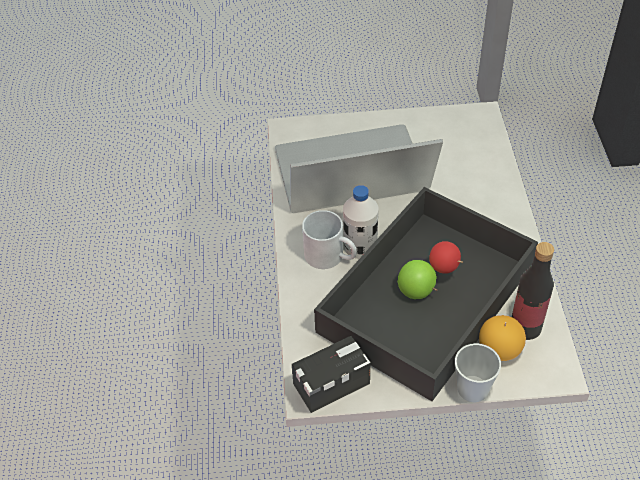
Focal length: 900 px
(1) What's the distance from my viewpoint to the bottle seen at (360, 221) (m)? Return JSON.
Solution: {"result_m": 1.75}
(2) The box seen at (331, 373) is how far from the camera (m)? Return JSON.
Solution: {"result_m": 1.58}
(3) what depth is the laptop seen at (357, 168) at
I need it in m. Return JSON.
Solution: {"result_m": 1.80}
